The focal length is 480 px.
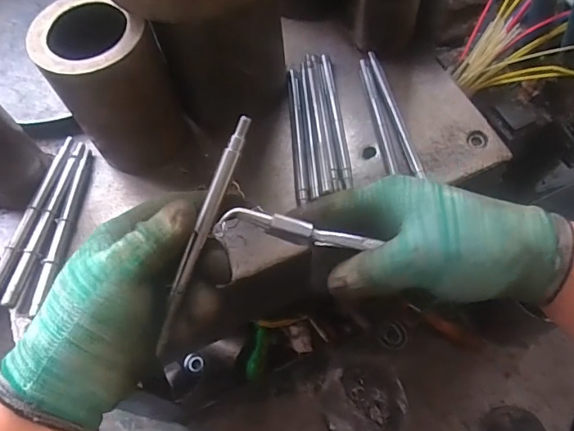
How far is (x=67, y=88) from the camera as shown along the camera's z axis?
0.366m

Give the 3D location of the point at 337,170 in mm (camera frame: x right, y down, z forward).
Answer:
(46, -41, 435)

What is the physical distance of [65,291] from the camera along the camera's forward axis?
261 millimetres

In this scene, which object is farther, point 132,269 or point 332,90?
point 332,90

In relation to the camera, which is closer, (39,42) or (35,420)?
(35,420)

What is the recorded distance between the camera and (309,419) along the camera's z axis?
75.6cm

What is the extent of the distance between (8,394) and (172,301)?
9.8 cm

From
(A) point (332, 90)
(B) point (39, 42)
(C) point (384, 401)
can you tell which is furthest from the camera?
(C) point (384, 401)

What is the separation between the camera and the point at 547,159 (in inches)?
22.96

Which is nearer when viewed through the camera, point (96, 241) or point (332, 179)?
point (96, 241)

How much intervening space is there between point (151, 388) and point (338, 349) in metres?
0.302

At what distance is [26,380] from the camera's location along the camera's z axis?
0.827ft

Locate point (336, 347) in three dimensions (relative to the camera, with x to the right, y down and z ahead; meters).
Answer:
(0.082, 0.218, 0.796)

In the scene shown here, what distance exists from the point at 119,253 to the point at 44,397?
0.083m

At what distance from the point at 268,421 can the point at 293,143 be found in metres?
0.499

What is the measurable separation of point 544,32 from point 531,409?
1.845 feet

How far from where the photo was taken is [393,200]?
28.5 cm

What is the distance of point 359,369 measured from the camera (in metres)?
0.777

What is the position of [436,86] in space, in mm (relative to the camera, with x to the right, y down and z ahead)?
(152, -132, 485)

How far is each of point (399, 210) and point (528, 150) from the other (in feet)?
1.275

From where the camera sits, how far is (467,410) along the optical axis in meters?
0.747

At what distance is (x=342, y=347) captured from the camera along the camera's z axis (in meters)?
0.795

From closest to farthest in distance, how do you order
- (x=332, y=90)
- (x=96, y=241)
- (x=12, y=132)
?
(x=96, y=241), (x=12, y=132), (x=332, y=90)
